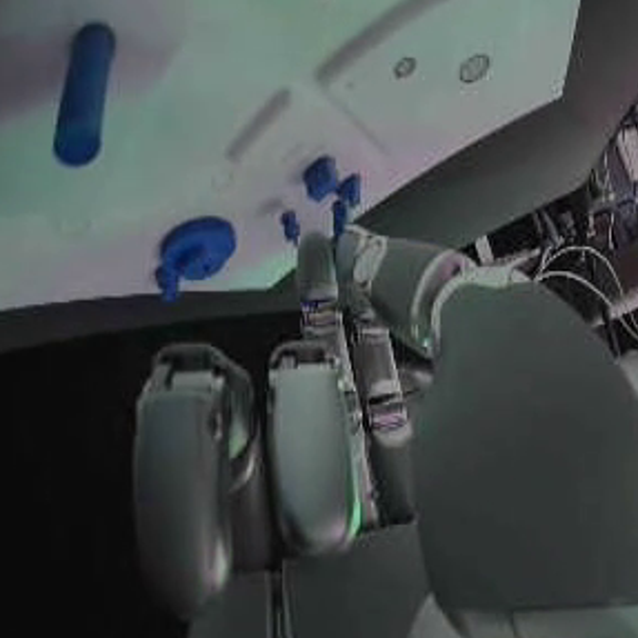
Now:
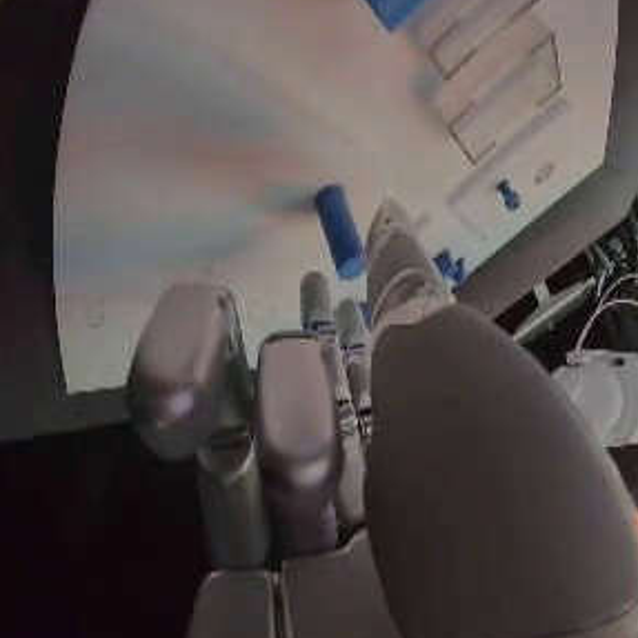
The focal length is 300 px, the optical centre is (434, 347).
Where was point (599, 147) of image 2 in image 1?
[558, 71]
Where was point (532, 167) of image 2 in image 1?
[455, 56]
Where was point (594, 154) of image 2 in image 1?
[551, 78]
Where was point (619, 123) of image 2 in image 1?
[588, 43]
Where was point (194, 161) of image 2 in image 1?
out of view
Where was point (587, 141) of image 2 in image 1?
[542, 48]
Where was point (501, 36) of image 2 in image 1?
out of view
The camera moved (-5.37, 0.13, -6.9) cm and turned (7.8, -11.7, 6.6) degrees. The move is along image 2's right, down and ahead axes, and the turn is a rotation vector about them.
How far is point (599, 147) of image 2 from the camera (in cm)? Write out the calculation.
Match in image 1: (558, 71)
Lens distortion: too large to triangulate
Depth ≈ 26.0 cm
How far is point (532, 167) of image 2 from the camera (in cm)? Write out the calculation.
Match in image 1: (455, 56)
Lens distortion: too large to triangulate
Depth ≈ 22.7 cm
